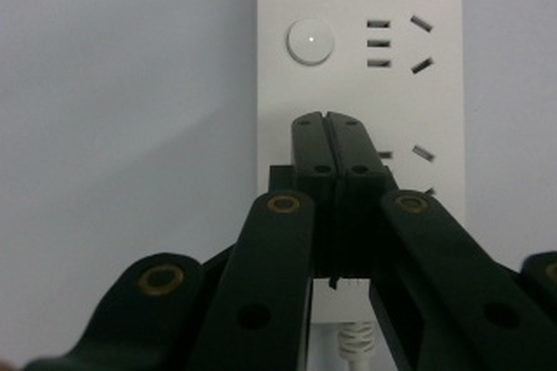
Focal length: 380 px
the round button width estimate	0.015 m
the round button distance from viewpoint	0.120 m
